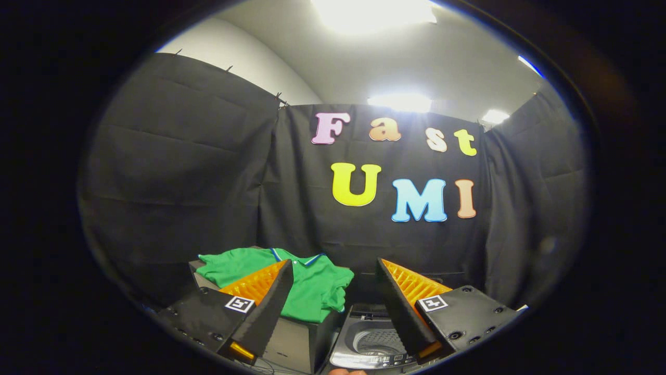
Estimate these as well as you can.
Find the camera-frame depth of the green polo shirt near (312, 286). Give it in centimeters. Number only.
33.5
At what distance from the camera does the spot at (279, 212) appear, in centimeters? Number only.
103.0
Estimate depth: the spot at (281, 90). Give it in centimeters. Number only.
134.7
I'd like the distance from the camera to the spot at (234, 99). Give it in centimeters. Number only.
81.1
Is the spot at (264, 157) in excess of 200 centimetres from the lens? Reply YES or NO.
NO
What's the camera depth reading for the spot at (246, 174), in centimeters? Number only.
96.2
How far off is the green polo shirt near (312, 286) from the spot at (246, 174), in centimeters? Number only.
90.2
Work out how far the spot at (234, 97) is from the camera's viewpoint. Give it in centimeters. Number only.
80.4
